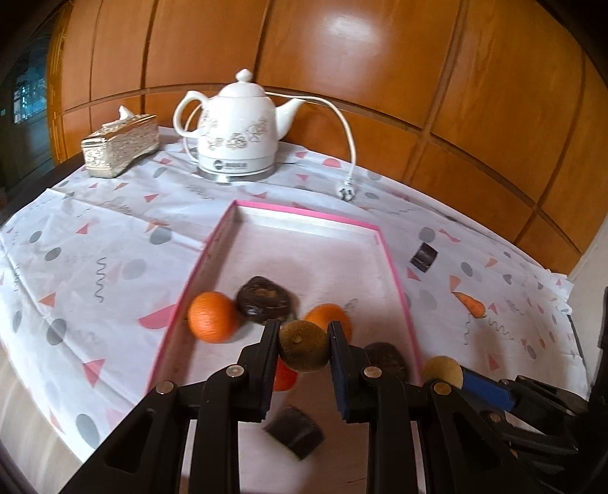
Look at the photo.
the point at (299,235) vs the point at (278,98) nearer camera:
the point at (299,235)
closer one (the point at (178,410), the point at (463,168)):
the point at (178,410)
the point at (176,125) z distance from camera:
322mm
the point at (442,111) range from camera:
331mm
the point at (299,235) / the point at (442,111) distance:
401mm
the point at (401,129) distance from viewpoint:
390mm
the point at (463,168) to the point at (278,98) dist:
432mm
measured distance the point at (401,129) to the point at (178,410):
528mm
